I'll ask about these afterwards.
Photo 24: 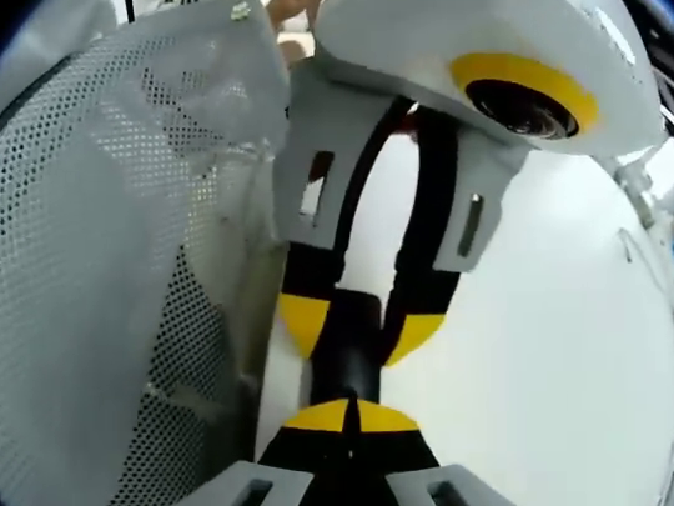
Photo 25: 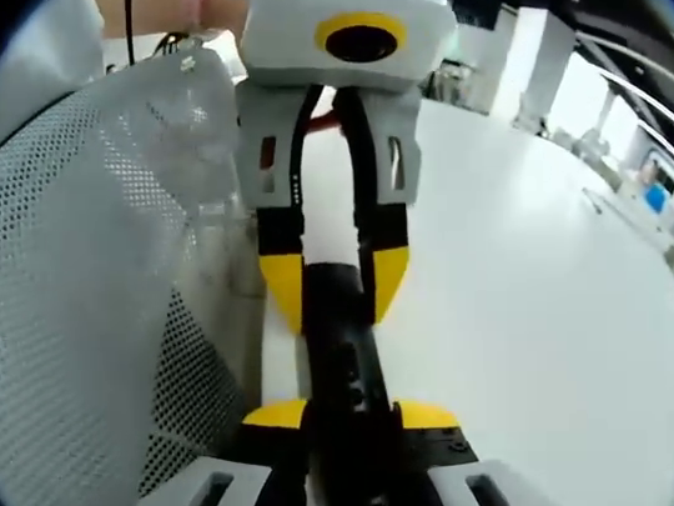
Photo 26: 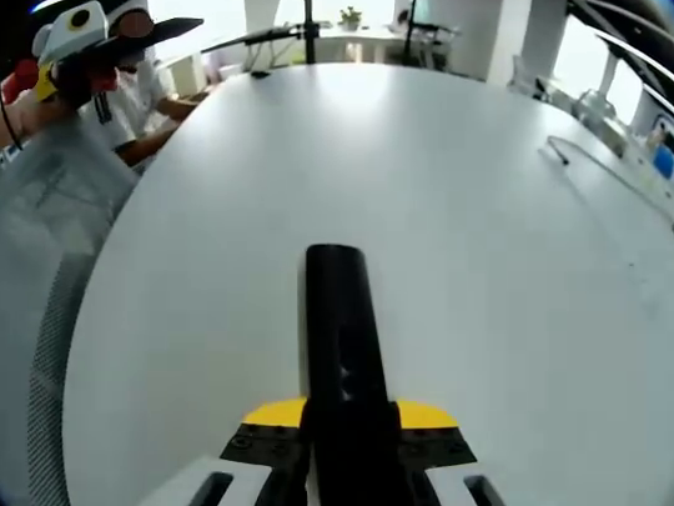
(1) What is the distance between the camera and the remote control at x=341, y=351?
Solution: ~11.3 cm
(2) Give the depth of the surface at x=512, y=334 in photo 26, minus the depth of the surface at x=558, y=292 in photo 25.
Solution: -4.9 cm
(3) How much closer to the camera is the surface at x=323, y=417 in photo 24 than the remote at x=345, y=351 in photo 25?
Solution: 4.5 cm
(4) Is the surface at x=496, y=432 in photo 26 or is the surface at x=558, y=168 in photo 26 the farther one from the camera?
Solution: The surface at x=558, y=168 in photo 26
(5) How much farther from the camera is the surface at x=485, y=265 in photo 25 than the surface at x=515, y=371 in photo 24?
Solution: 5.0 cm
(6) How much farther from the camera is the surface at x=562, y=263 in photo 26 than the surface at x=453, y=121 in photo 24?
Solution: 9.8 cm
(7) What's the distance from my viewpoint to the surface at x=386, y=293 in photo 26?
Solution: ~16.1 cm
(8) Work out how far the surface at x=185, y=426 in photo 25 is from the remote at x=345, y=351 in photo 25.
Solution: ~10.6 cm
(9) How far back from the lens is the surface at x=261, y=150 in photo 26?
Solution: ~27.1 cm
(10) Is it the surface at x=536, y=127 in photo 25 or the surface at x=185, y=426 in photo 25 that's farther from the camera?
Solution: The surface at x=536, y=127 in photo 25
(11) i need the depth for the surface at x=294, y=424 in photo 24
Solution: ~7.8 cm
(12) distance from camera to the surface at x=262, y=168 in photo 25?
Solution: ~11.9 cm
